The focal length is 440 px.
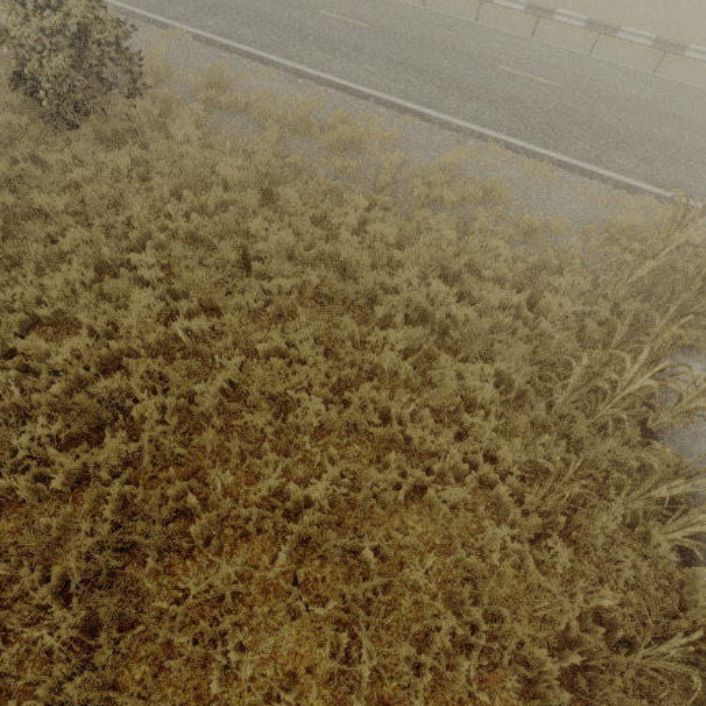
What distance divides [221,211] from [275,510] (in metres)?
5.84

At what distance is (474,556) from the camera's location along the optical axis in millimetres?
4500

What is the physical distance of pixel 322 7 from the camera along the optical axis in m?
14.3

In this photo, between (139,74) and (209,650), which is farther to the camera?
(139,74)

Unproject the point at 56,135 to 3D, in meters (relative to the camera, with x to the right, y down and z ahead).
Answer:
(-5.92, -4.31, 8.92)

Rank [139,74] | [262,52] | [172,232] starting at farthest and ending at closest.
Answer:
[262,52] → [139,74] → [172,232]

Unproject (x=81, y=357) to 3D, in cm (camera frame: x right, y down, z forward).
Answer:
(-355, 7, 568)

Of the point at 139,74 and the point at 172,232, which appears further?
the point at 139,74

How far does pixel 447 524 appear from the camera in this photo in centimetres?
498

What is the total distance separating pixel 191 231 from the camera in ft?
24.4

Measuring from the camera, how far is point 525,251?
319 inches

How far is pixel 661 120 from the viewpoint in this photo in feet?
37.6

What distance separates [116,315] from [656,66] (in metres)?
18.2

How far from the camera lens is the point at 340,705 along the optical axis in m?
3.84

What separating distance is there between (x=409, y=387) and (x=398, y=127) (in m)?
7.21

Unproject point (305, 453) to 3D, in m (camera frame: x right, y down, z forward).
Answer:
(-0.59, 1.26, 5.36)

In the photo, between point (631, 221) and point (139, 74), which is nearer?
point (631, 221)

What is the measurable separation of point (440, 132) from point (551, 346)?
6.55 metres

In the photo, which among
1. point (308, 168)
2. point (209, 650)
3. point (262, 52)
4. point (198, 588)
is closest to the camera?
point (209, 650)

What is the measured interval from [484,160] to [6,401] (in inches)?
385

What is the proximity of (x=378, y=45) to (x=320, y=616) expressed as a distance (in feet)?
46.5

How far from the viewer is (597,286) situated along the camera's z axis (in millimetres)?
7710

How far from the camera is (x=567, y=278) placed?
275 inches
